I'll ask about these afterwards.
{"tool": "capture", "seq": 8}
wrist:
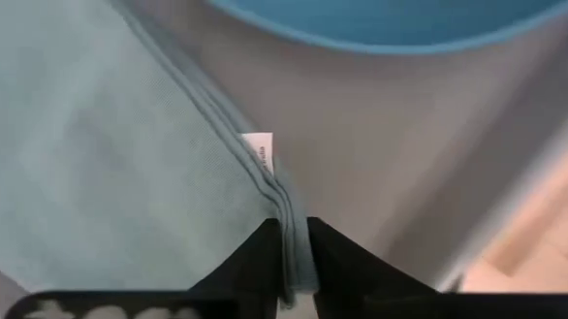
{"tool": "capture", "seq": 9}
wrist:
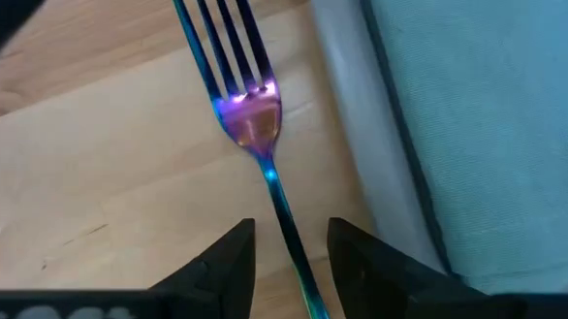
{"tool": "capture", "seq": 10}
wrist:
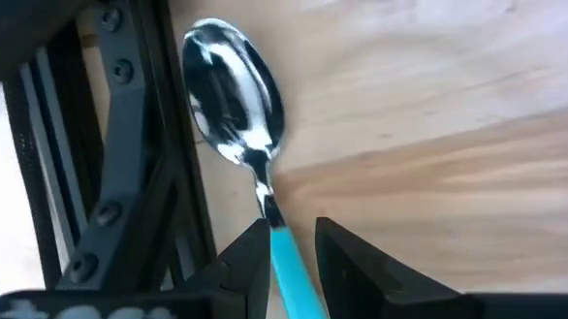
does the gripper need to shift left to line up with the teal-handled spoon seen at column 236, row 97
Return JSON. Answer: {"answer": true}
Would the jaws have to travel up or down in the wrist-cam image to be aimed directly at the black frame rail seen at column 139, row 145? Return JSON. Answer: {"answer": "up"}
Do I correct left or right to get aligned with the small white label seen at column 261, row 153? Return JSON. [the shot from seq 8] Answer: {"answer": "left"}
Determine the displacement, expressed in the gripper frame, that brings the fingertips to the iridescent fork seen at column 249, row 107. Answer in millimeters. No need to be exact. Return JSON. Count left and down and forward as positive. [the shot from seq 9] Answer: {"left_mm": 16, "down_mm": -41, "forward_mm": 13}
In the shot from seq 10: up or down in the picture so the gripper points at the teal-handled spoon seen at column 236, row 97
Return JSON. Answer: {"answer": "up"}
